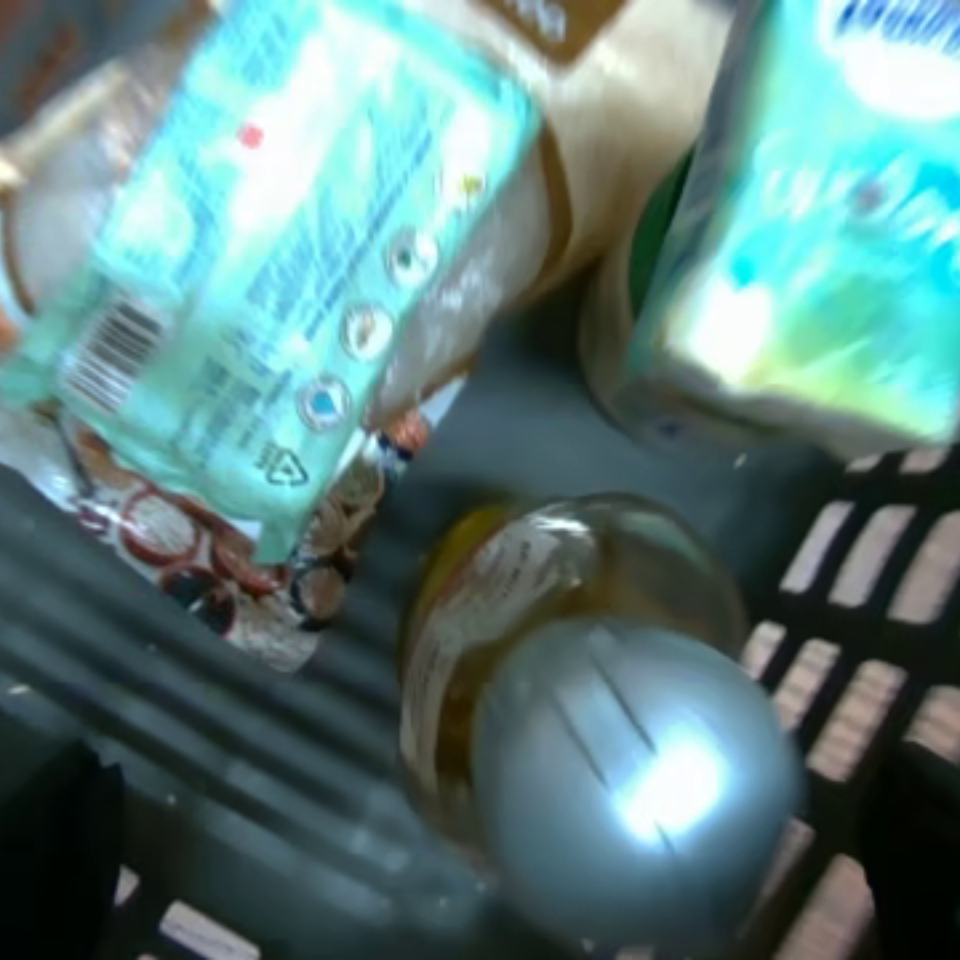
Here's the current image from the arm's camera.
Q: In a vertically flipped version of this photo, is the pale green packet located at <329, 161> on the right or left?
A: Left.
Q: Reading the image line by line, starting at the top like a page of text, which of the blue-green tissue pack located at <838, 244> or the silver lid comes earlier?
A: The blue-green tissue pack.
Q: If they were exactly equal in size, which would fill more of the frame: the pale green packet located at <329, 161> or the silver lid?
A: The silver lid.
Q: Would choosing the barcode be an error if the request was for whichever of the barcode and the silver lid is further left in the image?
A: No.
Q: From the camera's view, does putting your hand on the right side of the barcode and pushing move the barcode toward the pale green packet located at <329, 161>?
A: No.
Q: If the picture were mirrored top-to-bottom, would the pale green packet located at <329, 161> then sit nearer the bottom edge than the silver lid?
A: Yes.
